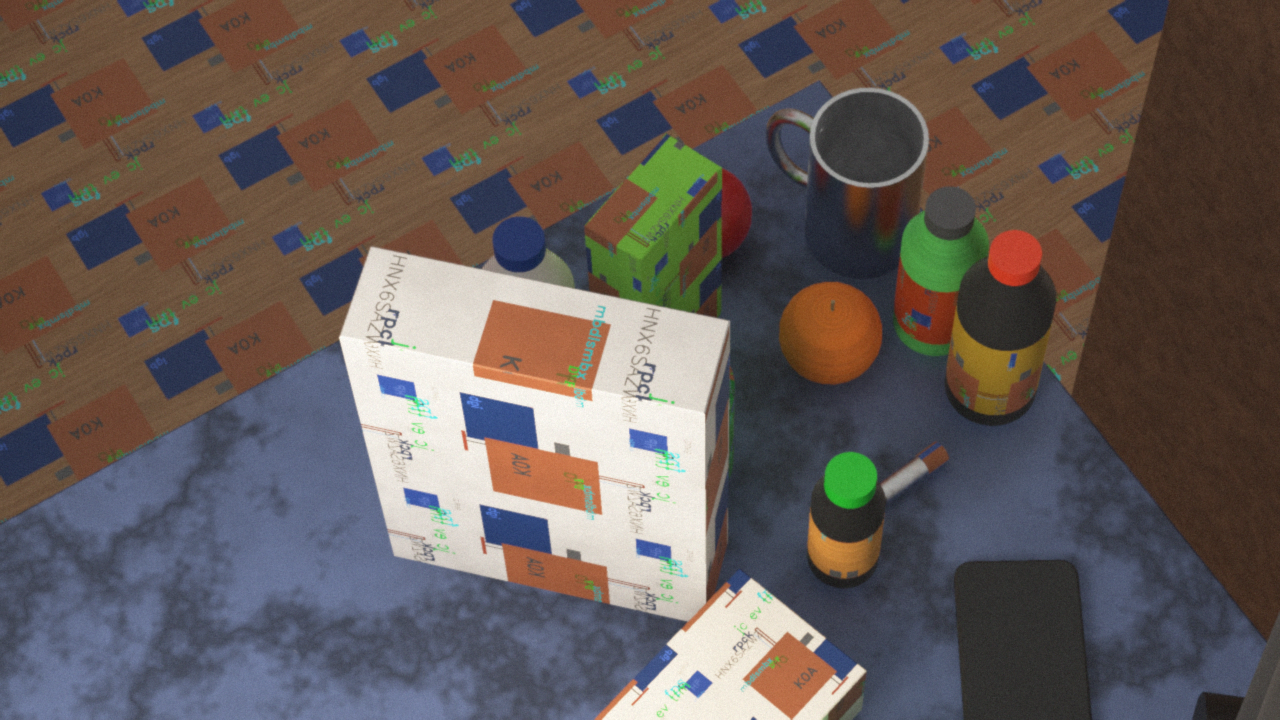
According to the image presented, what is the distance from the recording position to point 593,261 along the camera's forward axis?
1.608 metres

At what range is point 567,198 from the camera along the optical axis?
2883 millimetres

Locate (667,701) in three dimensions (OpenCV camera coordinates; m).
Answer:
(0.016, 0.196, 1.557)

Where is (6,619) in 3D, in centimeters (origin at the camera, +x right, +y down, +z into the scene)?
(-38.6, 15.8, 165.9)

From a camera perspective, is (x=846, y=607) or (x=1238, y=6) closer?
(x=846, y=607)

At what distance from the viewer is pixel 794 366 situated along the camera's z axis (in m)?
1.698

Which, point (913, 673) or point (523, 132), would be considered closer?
point (913, 673)

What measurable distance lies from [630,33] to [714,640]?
4.930 feet

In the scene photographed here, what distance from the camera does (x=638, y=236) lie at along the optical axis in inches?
61.93

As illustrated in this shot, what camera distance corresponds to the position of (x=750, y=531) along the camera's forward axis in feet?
5.495

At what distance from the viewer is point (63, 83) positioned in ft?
9.740

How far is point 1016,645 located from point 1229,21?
0.601 m

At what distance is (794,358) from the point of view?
1691mm

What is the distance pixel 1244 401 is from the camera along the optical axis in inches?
90.54

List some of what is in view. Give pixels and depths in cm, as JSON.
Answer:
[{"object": "box", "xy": [661, 233], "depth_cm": 157.4}, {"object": "bottle", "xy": [1000, 332], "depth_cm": 160.3}]

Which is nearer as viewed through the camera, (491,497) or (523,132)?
(491,497)

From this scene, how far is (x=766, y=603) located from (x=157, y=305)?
1.390 metres

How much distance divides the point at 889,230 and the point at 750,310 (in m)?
0.106
